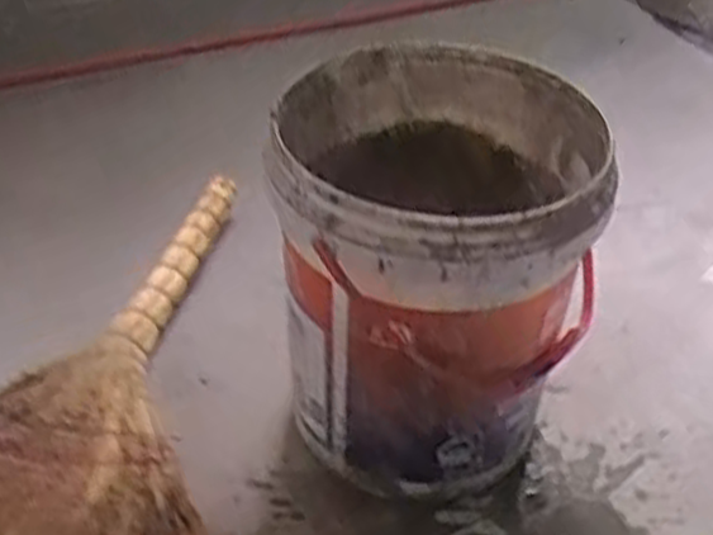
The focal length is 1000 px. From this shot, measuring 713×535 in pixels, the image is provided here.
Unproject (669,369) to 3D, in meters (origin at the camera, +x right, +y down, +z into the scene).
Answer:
(0.347, 0.113, 1.111)

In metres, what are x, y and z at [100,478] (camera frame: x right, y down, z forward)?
(-0.237, 0.195, 0.923)

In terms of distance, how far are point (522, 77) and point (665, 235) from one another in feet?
1.526

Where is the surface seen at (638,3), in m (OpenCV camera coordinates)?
(0.455, -0.426, 1.614)

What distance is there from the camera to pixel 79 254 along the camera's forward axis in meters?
1.377

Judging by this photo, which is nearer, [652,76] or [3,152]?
[3,152]

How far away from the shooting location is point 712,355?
1121mm

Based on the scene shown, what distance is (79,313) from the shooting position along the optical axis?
4.745ft

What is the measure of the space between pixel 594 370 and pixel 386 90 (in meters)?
0.394

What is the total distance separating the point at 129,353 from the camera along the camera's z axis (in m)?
1.037

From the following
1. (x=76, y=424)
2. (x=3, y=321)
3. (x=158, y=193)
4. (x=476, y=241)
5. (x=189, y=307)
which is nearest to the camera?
(x=476, y=241)

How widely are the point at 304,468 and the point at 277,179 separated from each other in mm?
304

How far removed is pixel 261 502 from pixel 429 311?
31.1 cm

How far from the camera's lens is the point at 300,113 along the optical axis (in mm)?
865

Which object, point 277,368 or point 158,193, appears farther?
point 158,193

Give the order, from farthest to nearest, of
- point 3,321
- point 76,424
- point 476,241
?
point 3,321, point 76,424, point 476,241

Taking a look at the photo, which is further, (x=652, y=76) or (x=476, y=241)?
(x=652, y=76)

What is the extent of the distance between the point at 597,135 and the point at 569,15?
0.681 meters

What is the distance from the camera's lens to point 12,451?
93.5 cm

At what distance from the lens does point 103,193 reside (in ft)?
4.348

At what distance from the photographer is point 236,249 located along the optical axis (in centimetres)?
117.1

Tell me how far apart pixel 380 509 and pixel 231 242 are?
39.2cm

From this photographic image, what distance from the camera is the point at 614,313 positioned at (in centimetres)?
115.2
